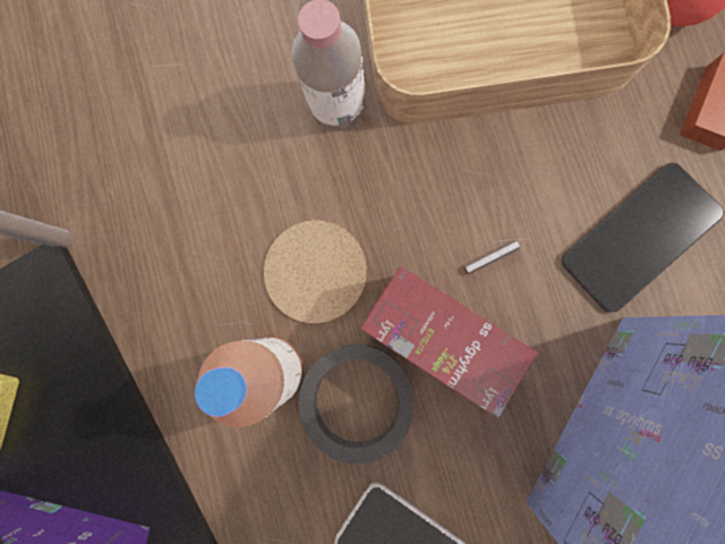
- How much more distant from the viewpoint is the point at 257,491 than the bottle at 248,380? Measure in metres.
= 0.114
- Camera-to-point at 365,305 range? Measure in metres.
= 0.457
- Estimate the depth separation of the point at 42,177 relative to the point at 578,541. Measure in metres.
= 0.158
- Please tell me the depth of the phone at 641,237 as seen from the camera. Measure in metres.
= 0.443
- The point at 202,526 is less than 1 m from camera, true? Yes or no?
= yes
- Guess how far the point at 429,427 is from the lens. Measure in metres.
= 0.442
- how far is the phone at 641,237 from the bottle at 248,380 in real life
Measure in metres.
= 0.369
